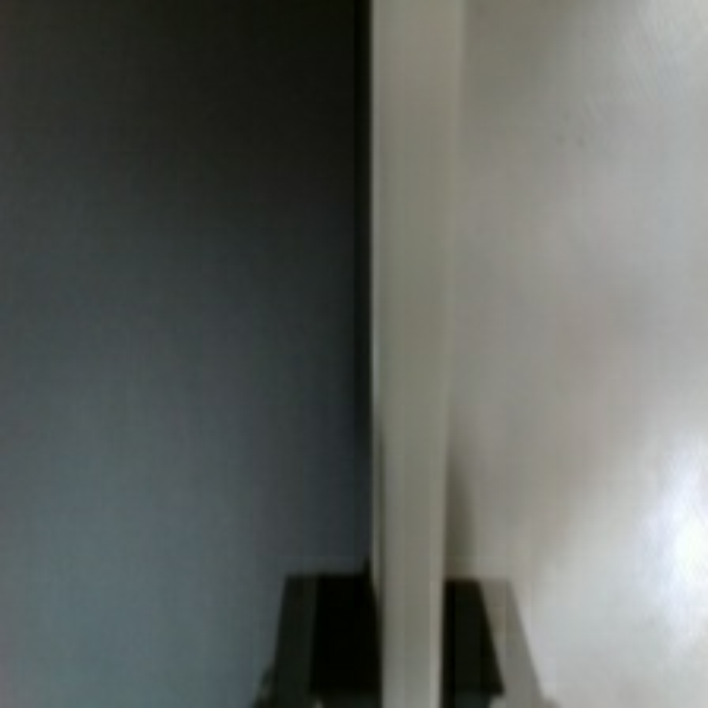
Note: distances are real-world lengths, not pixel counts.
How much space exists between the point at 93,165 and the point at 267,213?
0.03 metres

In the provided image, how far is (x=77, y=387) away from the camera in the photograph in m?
0.10

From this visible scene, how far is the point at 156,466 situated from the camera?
0.335 feet

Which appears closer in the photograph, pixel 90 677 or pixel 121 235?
pixel 121 235

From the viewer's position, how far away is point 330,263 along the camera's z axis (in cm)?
9.1

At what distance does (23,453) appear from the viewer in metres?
0.10

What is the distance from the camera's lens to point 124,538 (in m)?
0.11

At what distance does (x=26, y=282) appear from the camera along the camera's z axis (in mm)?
95

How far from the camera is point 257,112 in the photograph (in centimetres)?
8.6

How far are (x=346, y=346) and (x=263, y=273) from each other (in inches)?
0.67

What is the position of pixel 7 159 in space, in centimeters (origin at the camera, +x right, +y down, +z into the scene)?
(-6.3, -1.9, 9.0)

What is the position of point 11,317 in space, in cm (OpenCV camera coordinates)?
(-6.7, -0.3, 9.6)

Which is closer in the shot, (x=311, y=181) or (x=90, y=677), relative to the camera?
(x=311, y=181)

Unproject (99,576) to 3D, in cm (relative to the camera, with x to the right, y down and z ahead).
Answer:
(-5.6, 2.8, 10.9)

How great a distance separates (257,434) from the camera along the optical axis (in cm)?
10.0

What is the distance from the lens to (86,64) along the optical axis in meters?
0.09

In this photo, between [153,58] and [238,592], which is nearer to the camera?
[153,58]

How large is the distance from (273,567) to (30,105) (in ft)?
0.22
